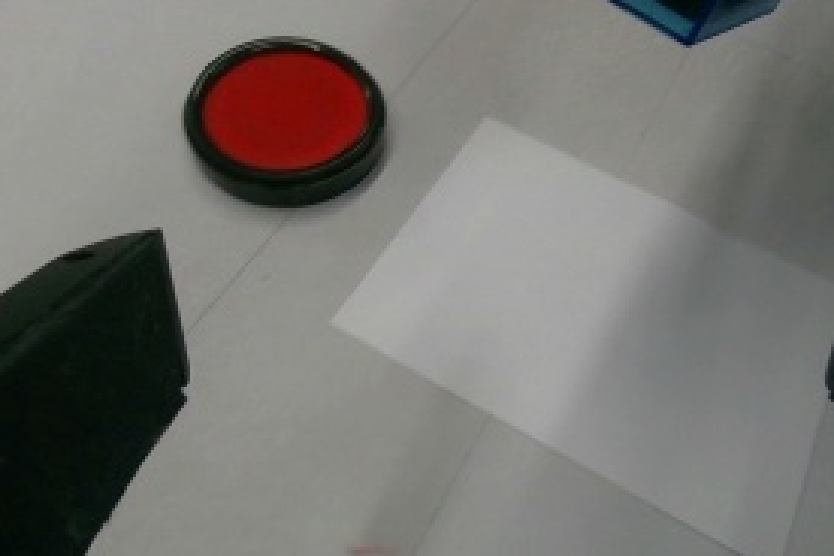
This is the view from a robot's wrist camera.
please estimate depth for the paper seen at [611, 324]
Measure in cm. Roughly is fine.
21

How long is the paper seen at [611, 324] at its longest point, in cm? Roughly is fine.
15

